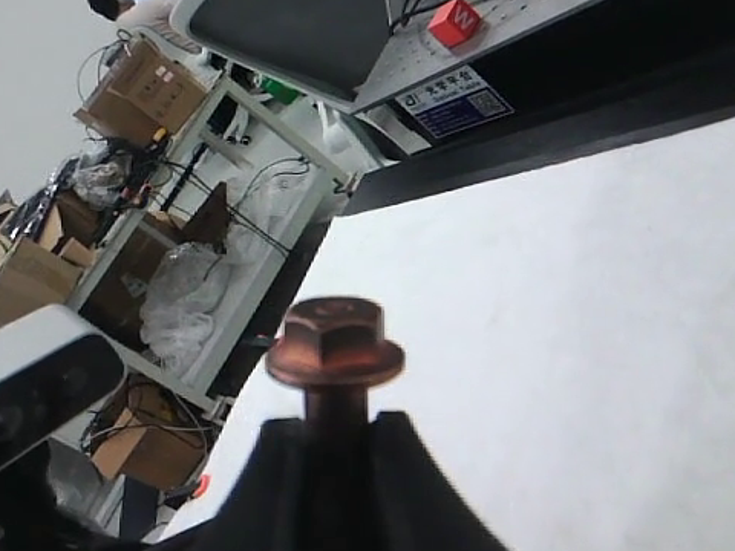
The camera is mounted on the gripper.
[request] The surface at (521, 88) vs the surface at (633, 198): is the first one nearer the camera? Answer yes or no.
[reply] No.
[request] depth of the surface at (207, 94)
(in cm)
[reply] 211.4 cm.
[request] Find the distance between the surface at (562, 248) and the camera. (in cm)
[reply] 51.0 cm.
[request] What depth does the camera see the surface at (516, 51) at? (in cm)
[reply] 64.3 cm.
